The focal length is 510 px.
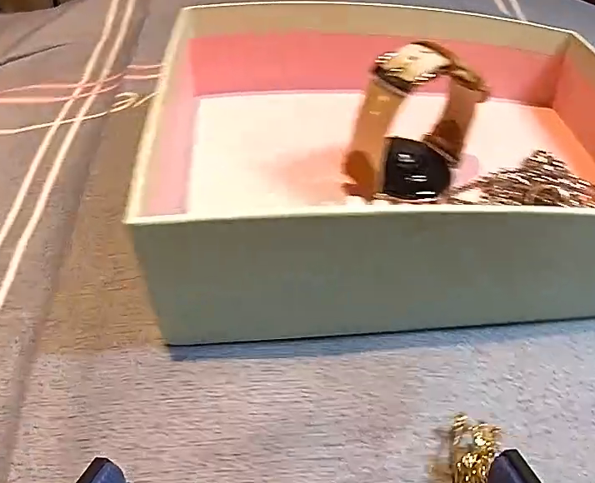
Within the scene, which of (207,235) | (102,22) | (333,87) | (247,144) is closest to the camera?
(207,235)

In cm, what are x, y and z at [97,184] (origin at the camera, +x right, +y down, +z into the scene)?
(-8.5, -2.6, 20.7)

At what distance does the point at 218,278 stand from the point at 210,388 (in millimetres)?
32

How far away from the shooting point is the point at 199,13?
21.7 cm

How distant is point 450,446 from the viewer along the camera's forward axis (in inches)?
4.79

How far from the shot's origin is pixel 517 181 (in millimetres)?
201

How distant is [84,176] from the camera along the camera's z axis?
0.217 metres

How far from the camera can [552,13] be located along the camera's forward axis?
38.3 cm

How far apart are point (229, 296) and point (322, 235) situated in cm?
3.0

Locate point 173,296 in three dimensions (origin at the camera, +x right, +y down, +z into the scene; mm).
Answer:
(-32, 14, 130)

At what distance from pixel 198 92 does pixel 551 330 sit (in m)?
0.192

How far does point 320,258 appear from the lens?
12.4cm

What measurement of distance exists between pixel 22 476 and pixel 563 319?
0.174m

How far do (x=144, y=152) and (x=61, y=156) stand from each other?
128mm

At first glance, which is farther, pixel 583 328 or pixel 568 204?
pixel 568 204

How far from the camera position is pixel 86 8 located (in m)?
0.350

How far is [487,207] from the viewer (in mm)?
118

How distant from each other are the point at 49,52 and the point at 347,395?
326mm

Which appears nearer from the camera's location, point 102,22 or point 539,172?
point 539,172

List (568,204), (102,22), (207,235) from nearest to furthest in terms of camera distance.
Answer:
(207,235)
(568,204)
(102,22)

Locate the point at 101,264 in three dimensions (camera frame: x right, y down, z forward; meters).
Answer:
(-0.069, 0.007, 0.172)

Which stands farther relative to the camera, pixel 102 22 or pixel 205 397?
pixel 102 22

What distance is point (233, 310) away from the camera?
0.444 ft
